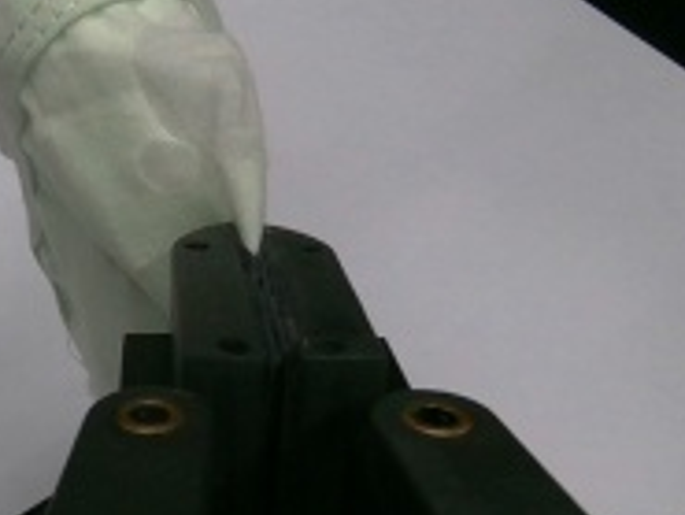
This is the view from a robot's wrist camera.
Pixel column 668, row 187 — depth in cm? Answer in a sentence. It's 37.7 cm away.
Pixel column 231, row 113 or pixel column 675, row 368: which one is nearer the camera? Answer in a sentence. It's pixel column 231, row 113.
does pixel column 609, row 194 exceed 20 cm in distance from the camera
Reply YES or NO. YES
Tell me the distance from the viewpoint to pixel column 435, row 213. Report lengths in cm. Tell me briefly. Around 32.9 cm.
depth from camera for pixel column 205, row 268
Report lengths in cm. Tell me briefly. Estimated at 10.4 cm.
